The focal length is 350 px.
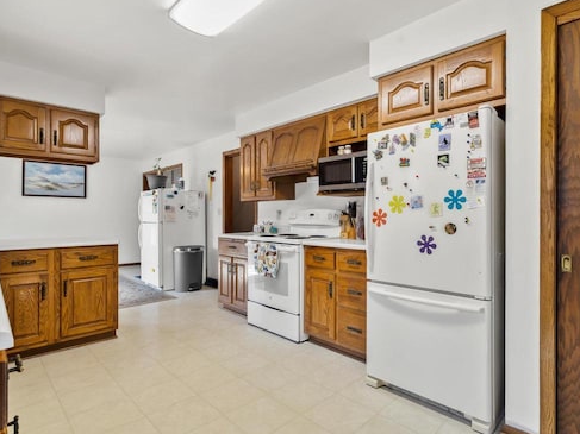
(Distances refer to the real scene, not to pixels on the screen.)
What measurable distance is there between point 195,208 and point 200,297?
157 cm

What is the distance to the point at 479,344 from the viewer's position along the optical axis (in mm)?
1725

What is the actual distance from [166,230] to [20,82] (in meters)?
2.71

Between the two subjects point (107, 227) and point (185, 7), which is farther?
point (107, 227)

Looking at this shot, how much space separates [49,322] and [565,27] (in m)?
3.90

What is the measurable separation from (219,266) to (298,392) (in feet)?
7.46

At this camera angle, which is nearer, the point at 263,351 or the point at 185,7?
the point at 185,7

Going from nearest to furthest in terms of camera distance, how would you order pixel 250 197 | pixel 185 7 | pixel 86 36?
pixel 185 7
pixel 86 36
pixel 250 197

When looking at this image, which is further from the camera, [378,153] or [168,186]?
[168,186]

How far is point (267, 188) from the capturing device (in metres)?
3.95

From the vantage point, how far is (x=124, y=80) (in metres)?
3.32

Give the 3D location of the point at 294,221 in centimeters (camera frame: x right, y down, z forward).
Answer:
(6, 6, 391)

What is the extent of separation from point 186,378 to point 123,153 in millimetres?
5689

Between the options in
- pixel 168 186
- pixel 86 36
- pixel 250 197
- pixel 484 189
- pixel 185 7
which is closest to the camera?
pixel 484 189

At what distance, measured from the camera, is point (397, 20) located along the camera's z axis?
2.24m

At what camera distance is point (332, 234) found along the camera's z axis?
11.5 feet

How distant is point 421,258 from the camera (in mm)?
1939

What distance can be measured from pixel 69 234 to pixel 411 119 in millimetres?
4811

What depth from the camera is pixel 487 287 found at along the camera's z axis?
1.70m

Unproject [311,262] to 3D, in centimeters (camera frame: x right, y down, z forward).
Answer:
(19, 39, 298)

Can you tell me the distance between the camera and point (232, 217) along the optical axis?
544 cm

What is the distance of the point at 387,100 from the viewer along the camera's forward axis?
2.44 m

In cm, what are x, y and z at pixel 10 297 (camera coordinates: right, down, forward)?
(-209, 61, 279)
